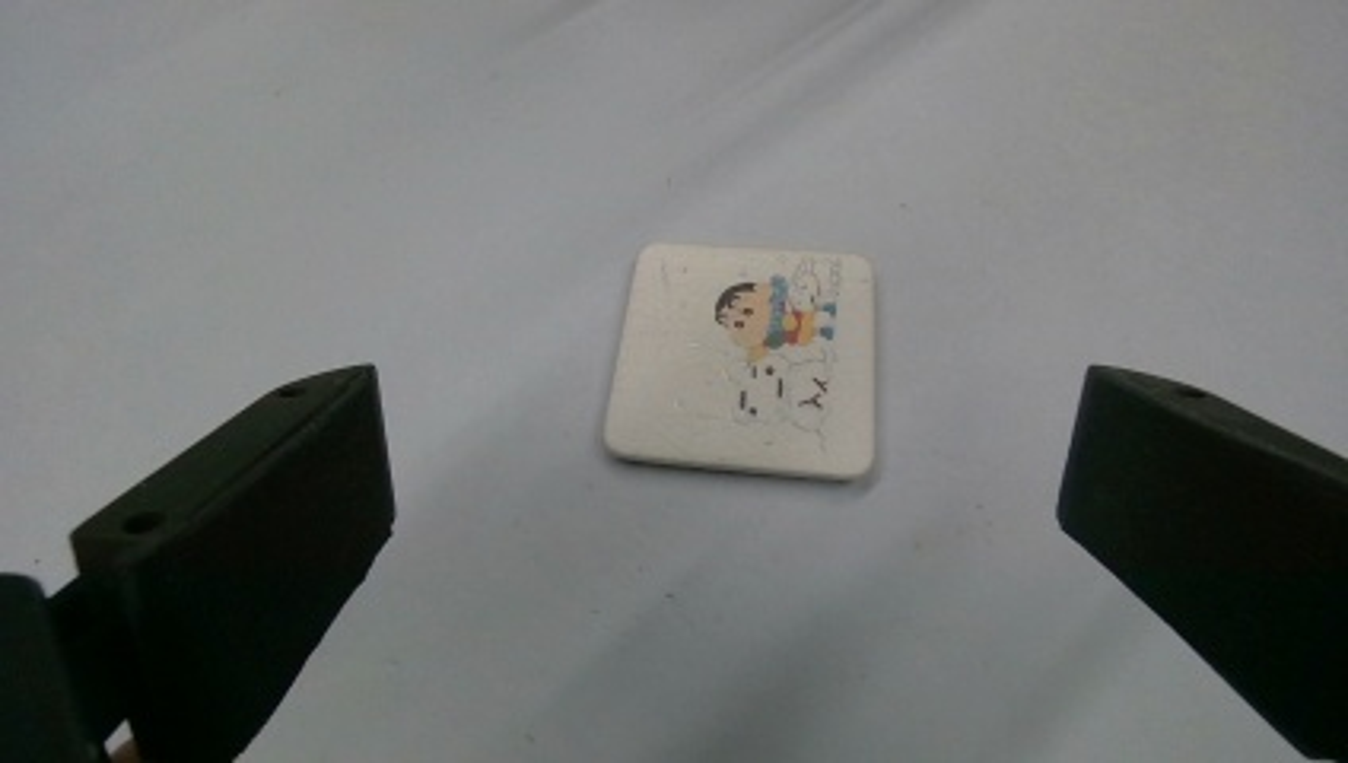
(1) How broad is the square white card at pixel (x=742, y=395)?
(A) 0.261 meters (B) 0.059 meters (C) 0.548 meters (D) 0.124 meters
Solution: B
